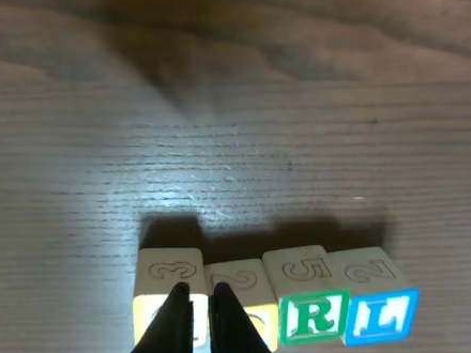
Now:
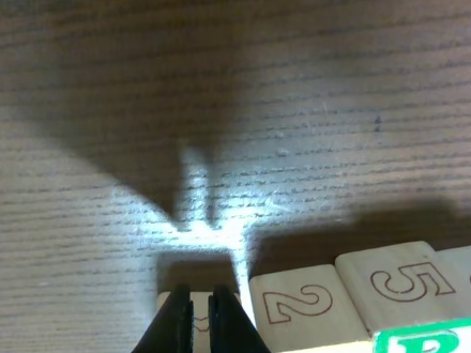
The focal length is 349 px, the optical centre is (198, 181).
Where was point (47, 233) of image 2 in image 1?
[60, 225]
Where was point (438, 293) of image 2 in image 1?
[322, 277]
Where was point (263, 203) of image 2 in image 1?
[214, 212]
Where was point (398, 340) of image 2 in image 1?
[294, 304]
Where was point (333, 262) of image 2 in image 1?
[260, 257]
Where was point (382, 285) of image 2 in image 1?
[289, 271]
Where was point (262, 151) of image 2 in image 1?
[215, 177]
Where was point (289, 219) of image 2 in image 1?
[231, 224]
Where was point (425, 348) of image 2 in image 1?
[311, 310]
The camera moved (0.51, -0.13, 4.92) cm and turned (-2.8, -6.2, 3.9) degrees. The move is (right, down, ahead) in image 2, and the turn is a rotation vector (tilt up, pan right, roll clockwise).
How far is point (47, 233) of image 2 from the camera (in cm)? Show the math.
In image 1: (60, 225)
Lens distortion: small
Without the rotation = (60, 225) rotated by (2.8, 6.2, -3.9) degrees = (105, 214)
Parallax in x = 105 - 47 = 58 px
Pixels from centre = 105 - 198 = -93 px
Depth = (focal length × move right - pixels from centre × move ahead) / parallax = (349 × 0.51 - (-93) × 4.92) / 58 = (177.99 - (-457.56)) / 58 = 635.55 / 58 = 11.0 cm
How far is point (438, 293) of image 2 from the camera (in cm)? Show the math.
In image 1: (322, 277)
Lens distortion: small
Without the rotation = (322, 277) rotated by (2.8, 6.2, -3.9) degrees = (371, 253)
Parallax in x = 371 - 438 = -67 px
Pixels from centre = 371 - 198 = 173 px
Depth = (focal length × move right - pixels from centre × move ahead) / parallax = (349 × 0.51 - 173 × 4.92) / (-67) = (177.99 - 851.16) / (-67) = -673.17 / (-67) = 10.0 cm
